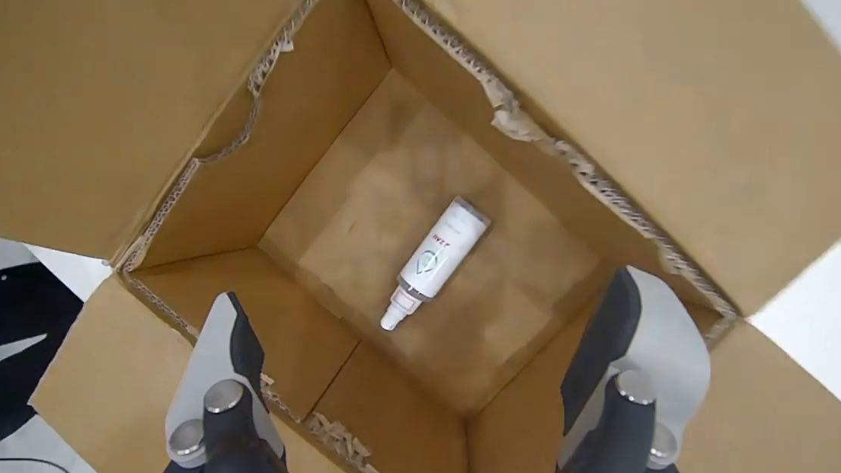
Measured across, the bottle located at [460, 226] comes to 3.7 cm.
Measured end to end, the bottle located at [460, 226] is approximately 14.0 cm.
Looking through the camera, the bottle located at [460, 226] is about 32.1 cm away.
